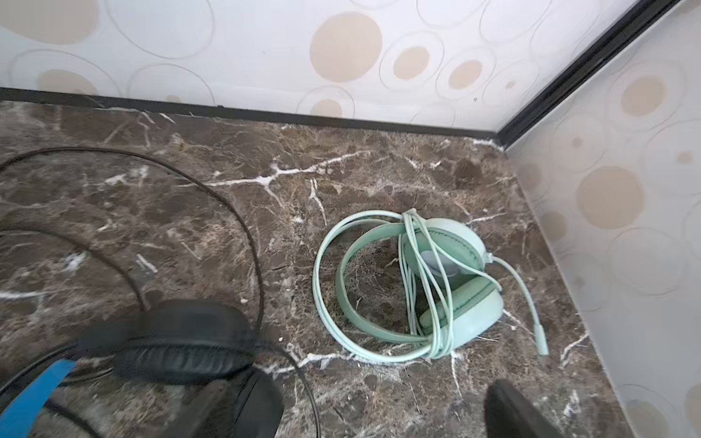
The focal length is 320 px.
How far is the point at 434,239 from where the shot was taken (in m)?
0.375

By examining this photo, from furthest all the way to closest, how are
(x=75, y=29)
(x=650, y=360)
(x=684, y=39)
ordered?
(x=650, y=360) → (x=684, y=39) → (x=75, y=29)

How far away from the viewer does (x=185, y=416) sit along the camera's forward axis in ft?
0.245

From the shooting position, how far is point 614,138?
0.534 m

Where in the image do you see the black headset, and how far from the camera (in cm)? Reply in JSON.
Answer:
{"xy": [182, 349], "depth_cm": 23.3}

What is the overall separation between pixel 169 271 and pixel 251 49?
27.5 centimetres

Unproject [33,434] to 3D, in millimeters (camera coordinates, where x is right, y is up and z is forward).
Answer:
(-252, -160, 256)

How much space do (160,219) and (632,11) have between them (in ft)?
2.387

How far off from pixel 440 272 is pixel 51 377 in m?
0.355

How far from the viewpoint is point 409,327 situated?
15.96 inches

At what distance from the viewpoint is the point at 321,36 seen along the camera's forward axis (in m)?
0.420

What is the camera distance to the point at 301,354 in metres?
0.349

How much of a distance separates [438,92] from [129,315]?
0.534 meters

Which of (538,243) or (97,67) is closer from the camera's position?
(97,67)

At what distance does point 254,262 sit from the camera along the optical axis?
0.372m

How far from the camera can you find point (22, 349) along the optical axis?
0.897ft

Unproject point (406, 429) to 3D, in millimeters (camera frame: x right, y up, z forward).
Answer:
(64, -223, 355)

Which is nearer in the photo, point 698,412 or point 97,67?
point 97,67
